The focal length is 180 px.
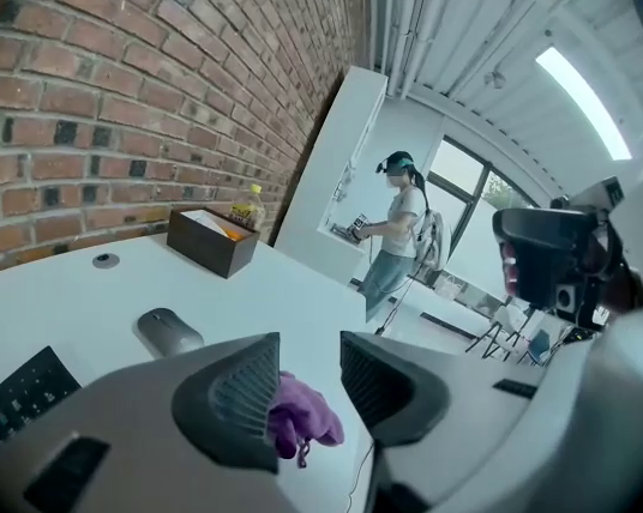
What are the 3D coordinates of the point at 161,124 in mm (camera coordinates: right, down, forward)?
(-373, -306, 268)

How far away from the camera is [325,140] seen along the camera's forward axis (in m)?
1.039

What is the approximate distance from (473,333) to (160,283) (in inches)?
154.91

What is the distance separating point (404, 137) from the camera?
1936 mm

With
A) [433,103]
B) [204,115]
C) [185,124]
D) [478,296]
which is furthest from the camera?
[478,296]

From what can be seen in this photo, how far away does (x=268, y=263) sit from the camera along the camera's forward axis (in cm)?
54.1

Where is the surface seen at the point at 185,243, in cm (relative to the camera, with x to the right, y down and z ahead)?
(-32.7, -2.7, 37.0)

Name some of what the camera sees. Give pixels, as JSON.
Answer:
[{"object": "purple cloth", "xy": [305, 416]}]

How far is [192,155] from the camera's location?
405mm

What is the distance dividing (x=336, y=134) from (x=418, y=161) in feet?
5.175

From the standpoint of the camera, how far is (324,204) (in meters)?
1.158

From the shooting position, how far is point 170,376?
5.0 centimetres

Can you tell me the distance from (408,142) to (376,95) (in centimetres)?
135.5

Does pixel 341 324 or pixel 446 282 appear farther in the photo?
pixel 446 282

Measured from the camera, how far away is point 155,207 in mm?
373

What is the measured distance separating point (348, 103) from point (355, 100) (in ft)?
0.182

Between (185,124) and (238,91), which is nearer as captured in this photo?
(185,124)

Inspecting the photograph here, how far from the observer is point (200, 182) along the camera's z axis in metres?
0.490
